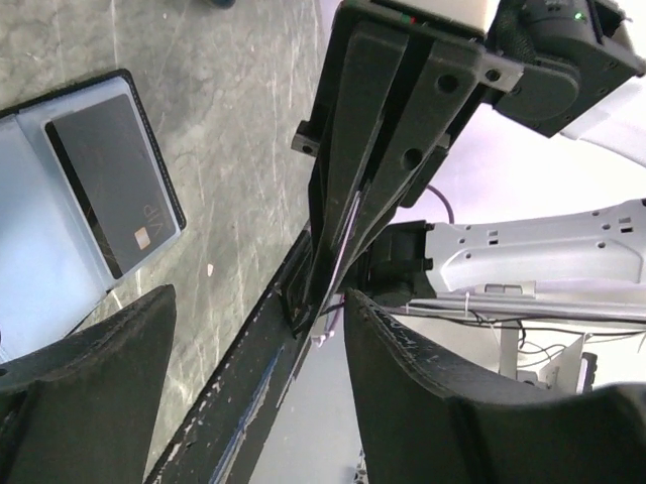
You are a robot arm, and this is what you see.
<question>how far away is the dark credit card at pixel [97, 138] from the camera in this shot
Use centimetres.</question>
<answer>21.6 cm</answer>
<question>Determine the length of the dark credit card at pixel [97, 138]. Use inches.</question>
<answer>3.3 in</answer>
